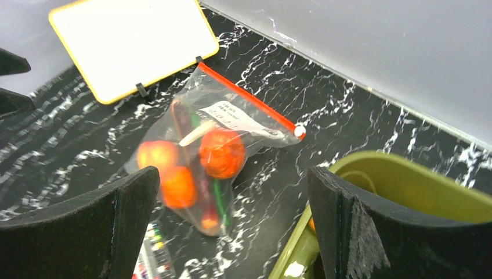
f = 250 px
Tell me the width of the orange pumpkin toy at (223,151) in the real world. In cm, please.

7.1 cm

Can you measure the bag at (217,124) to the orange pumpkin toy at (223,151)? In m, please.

0.056 m

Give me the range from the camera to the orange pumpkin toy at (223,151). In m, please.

0.360 m

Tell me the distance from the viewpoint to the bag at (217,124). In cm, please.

39.8 cm

